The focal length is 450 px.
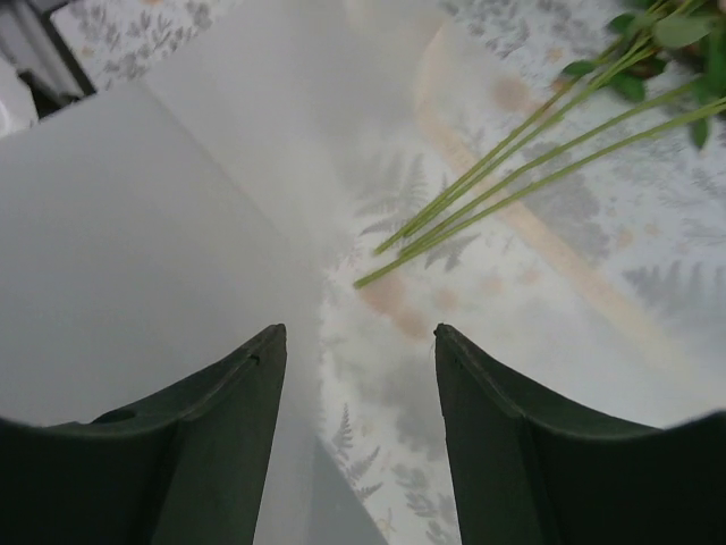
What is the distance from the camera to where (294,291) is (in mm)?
398

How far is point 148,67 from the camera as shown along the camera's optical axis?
1.524 ft

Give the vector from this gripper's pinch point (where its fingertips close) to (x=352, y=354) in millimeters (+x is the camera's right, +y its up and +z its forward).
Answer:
(-8, -47, 233)

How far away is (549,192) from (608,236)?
0.066 meters

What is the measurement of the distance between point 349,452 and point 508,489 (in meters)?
0.309

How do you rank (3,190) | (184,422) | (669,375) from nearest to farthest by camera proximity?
(184,422) < (3,190) < (669,375)

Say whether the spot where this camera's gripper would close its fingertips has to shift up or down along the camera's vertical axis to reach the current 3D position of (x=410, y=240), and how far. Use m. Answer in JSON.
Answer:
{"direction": "up", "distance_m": 0.053}

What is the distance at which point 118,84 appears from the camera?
0.460 m

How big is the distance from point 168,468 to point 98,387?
1.257 feet

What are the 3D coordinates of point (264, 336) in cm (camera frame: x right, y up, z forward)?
(-2.9, -1.7, 13.0)

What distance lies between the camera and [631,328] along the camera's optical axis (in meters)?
0.379

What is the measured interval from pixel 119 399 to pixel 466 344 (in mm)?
360

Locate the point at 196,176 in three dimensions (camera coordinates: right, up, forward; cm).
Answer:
(-16.1, 9.7, 42.9)

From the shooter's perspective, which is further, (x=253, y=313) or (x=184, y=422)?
(x=253, y=313)

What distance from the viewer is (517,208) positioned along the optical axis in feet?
1.348

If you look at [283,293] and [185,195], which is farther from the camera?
[185,195]

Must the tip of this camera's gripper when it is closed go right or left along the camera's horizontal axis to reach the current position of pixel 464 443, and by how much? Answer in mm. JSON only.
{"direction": "right", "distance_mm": 26}

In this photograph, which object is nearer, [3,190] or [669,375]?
[3,190]

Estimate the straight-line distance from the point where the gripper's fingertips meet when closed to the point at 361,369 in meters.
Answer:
0.237

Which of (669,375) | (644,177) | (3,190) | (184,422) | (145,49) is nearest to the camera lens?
(184,422)

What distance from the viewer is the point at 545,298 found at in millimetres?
389

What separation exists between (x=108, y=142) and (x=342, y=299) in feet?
0.915

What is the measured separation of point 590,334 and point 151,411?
382 millimetres

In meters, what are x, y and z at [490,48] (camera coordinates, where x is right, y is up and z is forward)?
(0.131, 0.237, 0.457)

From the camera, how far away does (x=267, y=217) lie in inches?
16.38

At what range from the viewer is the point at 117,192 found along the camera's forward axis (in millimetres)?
416

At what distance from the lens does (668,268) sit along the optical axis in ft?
1.286
